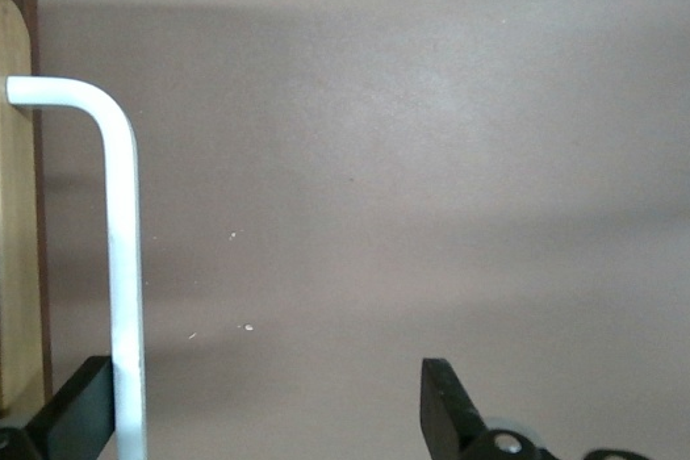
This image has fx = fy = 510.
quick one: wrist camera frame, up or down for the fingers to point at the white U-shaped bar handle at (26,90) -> up
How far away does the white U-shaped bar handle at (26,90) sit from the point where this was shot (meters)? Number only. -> 0.136
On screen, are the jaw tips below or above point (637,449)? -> above
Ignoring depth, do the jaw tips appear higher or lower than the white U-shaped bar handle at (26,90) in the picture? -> lower
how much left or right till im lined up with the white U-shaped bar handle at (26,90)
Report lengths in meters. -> 0.064 left
